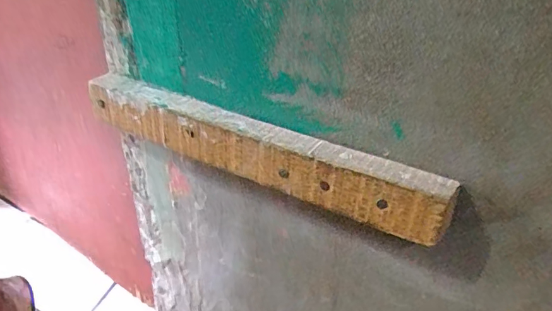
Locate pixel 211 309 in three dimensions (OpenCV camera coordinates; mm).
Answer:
(-77, 183, 515)

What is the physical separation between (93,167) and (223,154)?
0.473 meters

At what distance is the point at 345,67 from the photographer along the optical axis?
292mm

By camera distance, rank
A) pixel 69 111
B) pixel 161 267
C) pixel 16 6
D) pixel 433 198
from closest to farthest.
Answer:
pixel 433 198
pixel 161 267
pixel 16 6
pixel 69 111

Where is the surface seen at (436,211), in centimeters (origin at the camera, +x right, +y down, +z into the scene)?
(10.0, 3.5, 27.1)

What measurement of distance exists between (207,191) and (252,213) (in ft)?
0.171

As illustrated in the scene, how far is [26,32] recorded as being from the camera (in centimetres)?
69.2

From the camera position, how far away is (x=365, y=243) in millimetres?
346

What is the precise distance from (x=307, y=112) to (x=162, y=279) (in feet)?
1.116

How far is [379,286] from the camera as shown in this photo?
36.3 cm

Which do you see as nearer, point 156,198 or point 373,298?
point 373,298

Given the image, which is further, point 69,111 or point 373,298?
point 69,111

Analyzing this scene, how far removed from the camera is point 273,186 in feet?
1.103

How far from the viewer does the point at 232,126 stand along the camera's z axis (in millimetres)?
341

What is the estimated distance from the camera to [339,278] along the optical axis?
38.7cm

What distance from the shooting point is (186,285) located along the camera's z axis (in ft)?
1.702

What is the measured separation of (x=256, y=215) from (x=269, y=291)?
0.094 metres

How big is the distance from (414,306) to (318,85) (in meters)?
0.195

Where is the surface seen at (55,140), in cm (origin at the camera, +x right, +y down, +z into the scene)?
(-42.2, -3.0, 82.5)

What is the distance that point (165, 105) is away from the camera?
0.375m

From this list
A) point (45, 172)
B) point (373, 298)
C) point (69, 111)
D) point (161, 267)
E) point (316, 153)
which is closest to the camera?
point (316, 153)

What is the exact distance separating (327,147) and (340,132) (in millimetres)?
16
